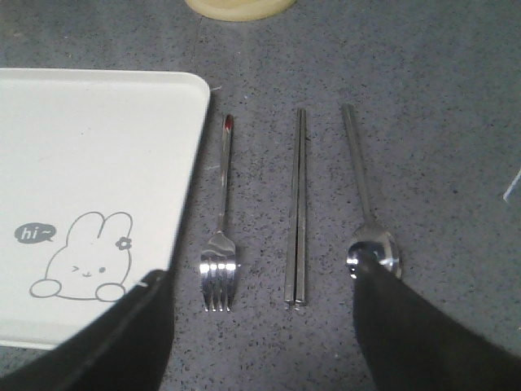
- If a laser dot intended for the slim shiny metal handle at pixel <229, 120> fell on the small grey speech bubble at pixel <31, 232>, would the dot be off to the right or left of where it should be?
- left
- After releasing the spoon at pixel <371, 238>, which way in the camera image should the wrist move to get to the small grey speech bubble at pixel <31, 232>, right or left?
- left
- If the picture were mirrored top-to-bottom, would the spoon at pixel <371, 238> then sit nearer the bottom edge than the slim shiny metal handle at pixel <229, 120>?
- no
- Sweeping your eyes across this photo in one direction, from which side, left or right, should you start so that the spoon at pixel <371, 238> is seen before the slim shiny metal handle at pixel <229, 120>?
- right
